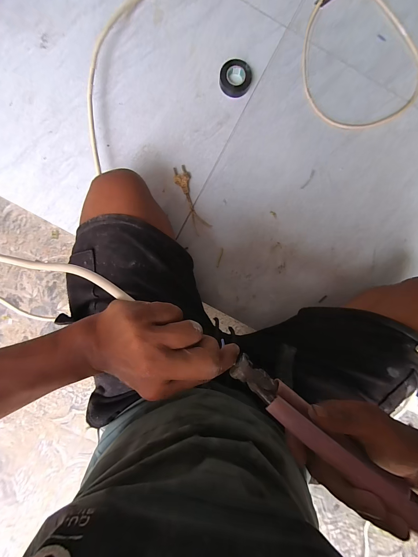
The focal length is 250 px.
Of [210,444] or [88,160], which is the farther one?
[88,160]

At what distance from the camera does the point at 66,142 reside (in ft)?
1.682

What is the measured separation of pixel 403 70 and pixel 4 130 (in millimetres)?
862

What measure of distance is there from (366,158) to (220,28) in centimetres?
41.8

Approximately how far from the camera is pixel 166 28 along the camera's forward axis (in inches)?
20.41

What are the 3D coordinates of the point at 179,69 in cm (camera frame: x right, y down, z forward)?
(-6.3, -44.2, 52.1)

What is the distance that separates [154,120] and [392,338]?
0.601 meters

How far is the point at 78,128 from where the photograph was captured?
20.16 inches

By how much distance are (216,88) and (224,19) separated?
5.72 inches

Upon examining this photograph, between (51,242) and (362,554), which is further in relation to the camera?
(362,554)

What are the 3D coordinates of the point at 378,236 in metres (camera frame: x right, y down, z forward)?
(0.372, -0.092, 0.542)

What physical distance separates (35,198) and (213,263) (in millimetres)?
397

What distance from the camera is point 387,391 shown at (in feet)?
1.206

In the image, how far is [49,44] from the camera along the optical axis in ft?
1.668

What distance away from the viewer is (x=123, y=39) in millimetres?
517

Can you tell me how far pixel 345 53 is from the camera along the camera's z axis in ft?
1.759

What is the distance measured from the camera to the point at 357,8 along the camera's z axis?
533mm

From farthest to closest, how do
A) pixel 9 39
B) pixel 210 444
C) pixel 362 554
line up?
pixel 362 554, pixel 9 39, pixel 210 444

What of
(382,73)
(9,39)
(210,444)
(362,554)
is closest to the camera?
(210,444)

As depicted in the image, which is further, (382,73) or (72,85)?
(382,73)

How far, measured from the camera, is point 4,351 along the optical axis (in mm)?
221

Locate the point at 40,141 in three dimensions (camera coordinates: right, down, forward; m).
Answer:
(-0.348, -0.284, 0.511)

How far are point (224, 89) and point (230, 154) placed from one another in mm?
135
